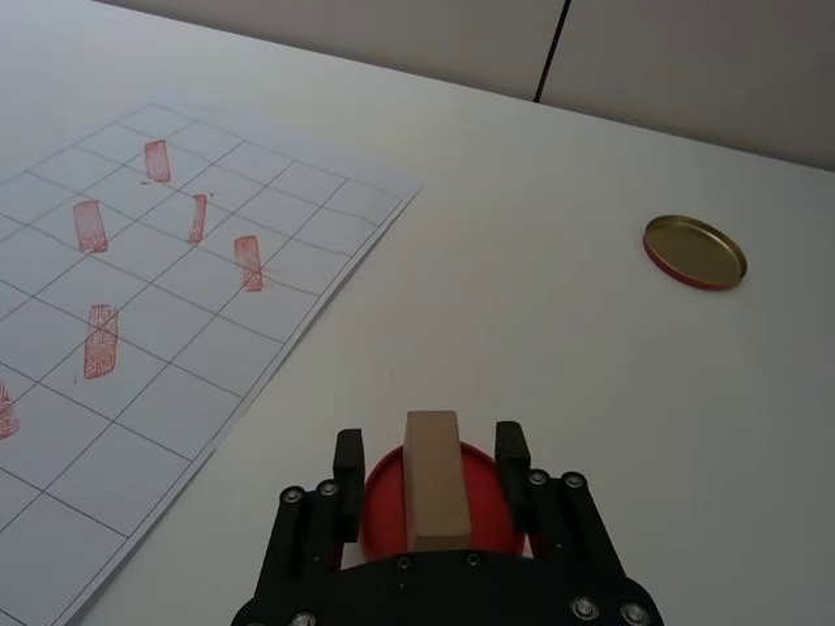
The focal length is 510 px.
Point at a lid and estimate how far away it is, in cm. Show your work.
Position in the image: (694, 252)
Edge pixels: (645, 228), (743, 277)
Apparent size = sqrt((743 - 645)**2 + (277 - 228)**2) = 110 px
True size ~ 7.3 cm
Distance from the camera = focal length * true size / apparent size = 510 * 7.3 / 110 = 33.8 cm
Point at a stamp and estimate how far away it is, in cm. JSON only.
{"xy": [433, 481], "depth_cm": 15.6}
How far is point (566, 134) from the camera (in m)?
0.43
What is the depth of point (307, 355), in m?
0.27
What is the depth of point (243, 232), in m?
0.31
